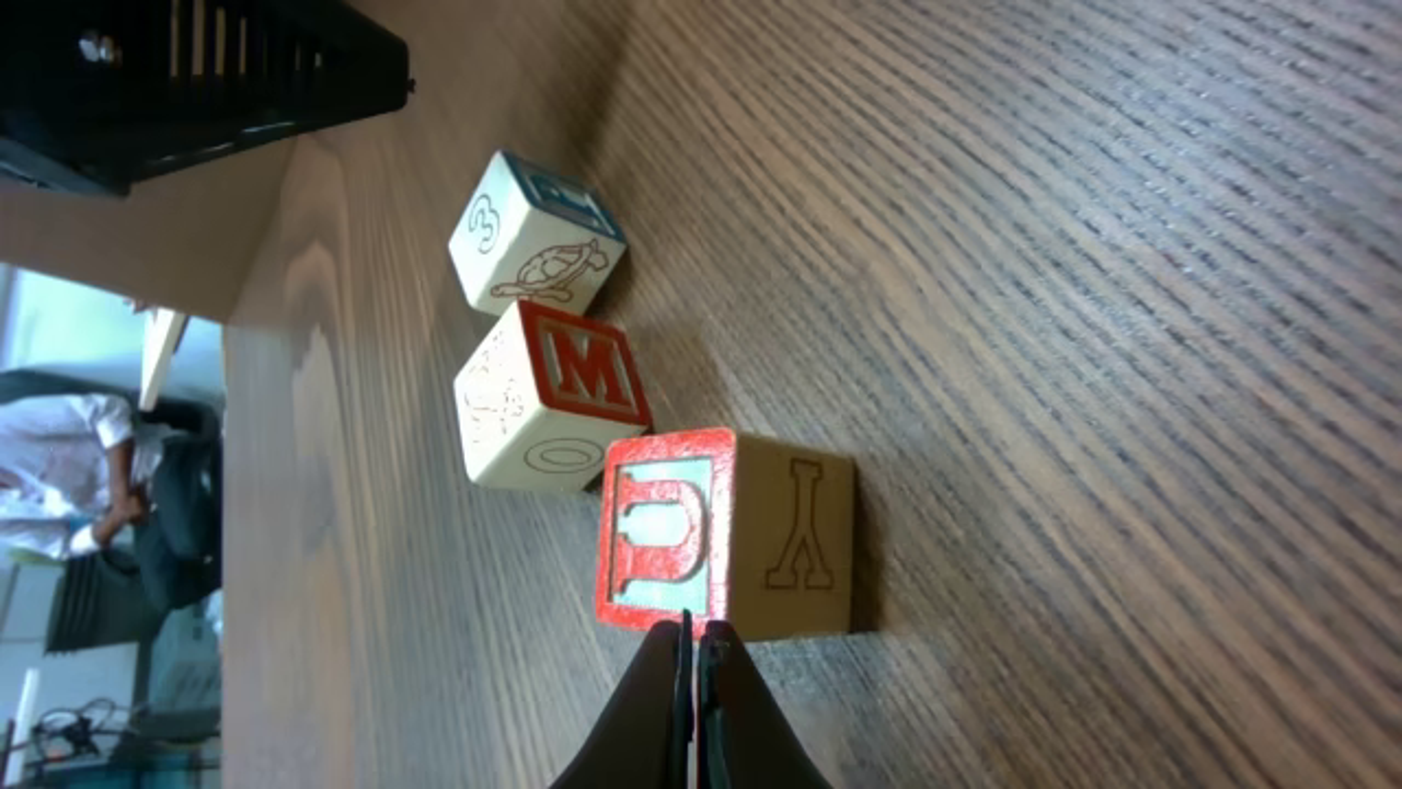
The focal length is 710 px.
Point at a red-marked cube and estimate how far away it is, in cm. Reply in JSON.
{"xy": [728, 502], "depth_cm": 9.9}
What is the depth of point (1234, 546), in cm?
8.1
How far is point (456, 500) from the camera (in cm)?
22.2
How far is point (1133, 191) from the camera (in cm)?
9.6
